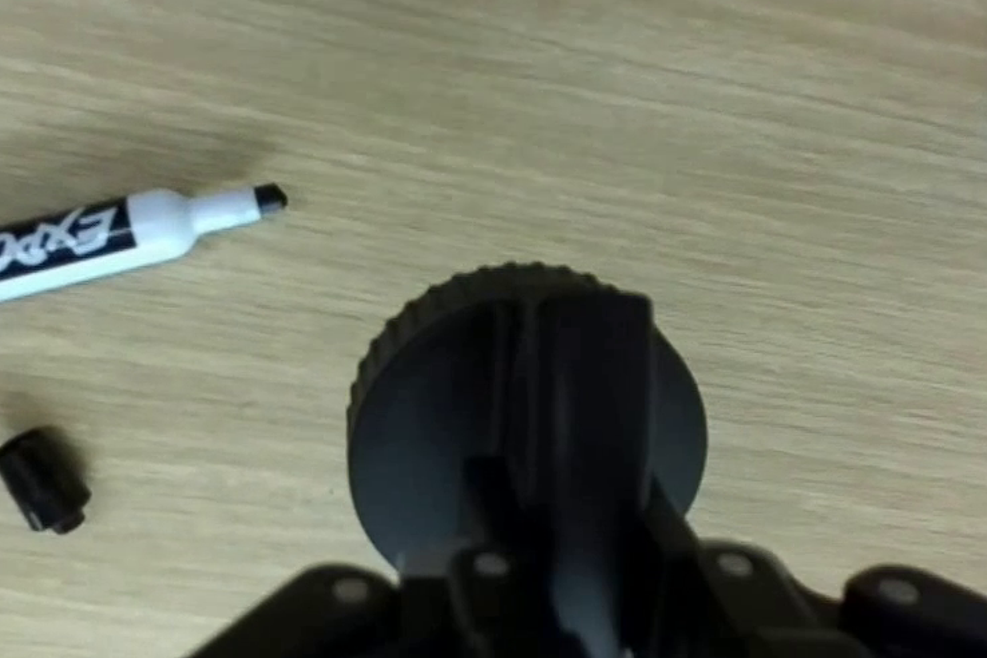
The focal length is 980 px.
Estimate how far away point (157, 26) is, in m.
0.230
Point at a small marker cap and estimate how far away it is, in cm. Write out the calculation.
Position in the image: (42, 479)
Edge pixels: (22, 433), (74, 529)
Size in pixels = sqrt((74 - 22)^2 + (529 - 433)^2) = 109 px
Physical size ≈ 3.1 cm
Depth = focal length * physical size / size in pixels = 980 * 3.1 / 109 = 27.9 cm
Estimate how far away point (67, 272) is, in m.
0.238
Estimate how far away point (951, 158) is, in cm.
26.0
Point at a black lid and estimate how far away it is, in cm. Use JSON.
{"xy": [419, 427], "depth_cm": 16.8}
